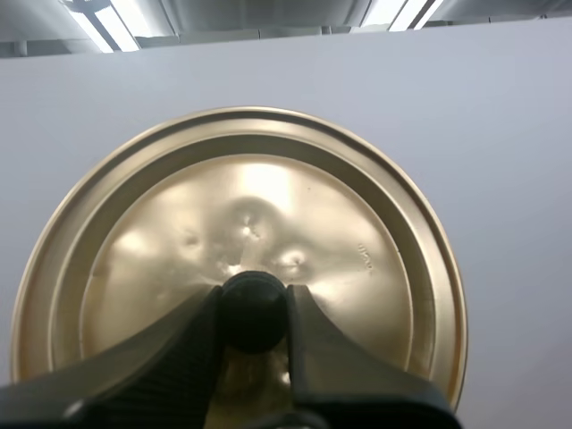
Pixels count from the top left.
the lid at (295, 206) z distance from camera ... 0.149 m.
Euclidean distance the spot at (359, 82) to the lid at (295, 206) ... 0.318 m.
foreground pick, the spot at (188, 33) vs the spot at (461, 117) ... The spot at (461, 117).
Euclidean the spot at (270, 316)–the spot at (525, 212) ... 0.435 m.
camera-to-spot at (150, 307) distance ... 0.138 m.
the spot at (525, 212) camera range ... 0.432 m.
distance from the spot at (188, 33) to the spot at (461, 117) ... 2.829 m.
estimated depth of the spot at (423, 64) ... 0.421 m.
